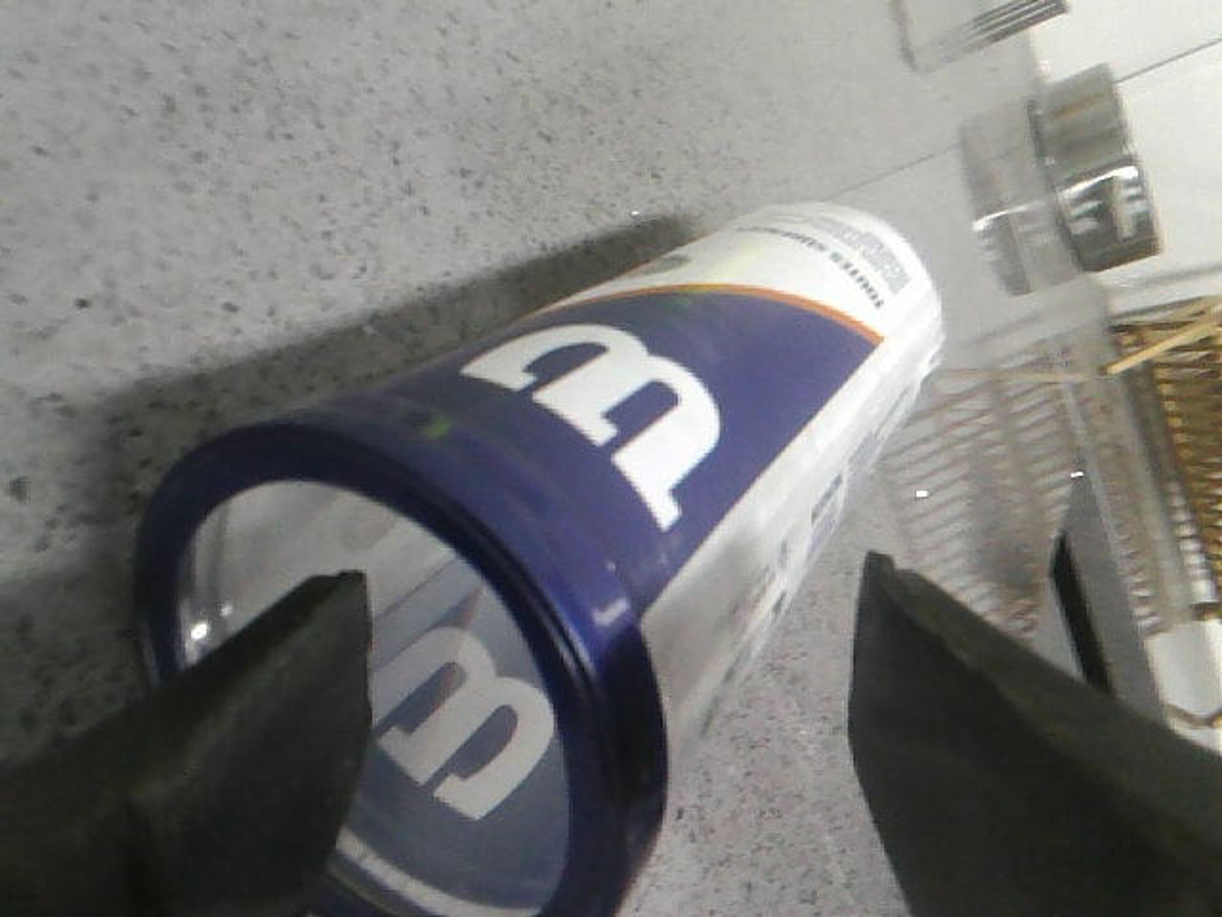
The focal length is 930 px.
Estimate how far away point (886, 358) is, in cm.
19.7
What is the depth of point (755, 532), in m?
0.133
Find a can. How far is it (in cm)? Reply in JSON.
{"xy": [583, 507], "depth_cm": 10.9}
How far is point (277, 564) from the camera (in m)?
0.137
